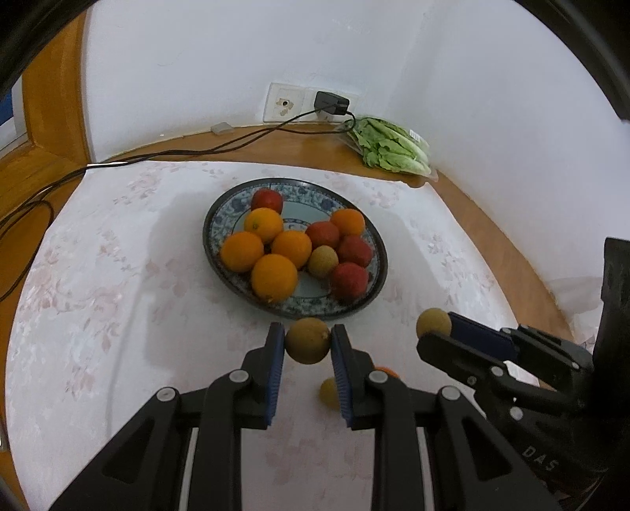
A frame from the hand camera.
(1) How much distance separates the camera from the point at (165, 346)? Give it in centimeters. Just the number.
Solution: 14.2
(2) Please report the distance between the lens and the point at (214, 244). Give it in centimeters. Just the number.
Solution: 19.1
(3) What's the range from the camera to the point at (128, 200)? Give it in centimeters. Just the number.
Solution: 21.3
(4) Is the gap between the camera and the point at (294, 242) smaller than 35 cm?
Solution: Yes.
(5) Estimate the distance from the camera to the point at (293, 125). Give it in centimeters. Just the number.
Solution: 45.0
